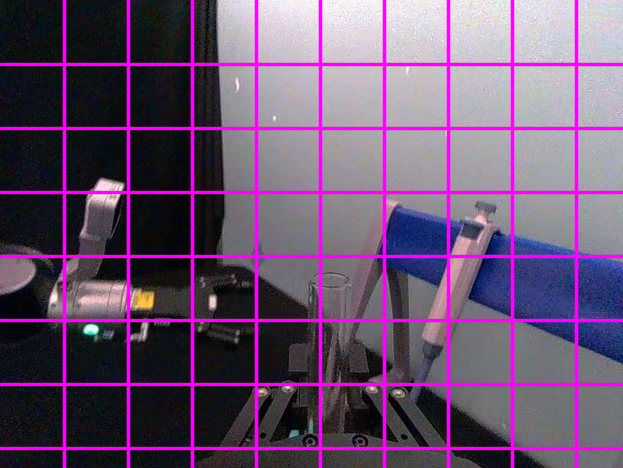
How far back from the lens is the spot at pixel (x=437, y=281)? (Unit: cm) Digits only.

38.7

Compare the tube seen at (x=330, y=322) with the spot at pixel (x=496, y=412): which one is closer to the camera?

tube seen at (x=330, y=322)

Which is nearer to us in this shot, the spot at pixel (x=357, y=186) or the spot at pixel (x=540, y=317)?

spot at pixel (x=540, y=317)

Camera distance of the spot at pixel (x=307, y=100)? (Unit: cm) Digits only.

73.2

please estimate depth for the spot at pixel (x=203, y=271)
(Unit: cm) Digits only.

95.2

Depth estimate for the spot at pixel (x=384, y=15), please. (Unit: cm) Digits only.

56.5

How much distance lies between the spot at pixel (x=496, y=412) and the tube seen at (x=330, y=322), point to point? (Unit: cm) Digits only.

45.3

